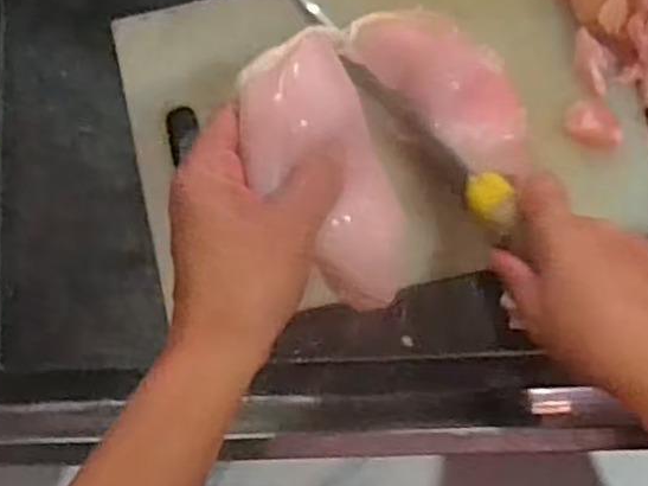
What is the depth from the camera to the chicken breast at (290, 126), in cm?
40.4
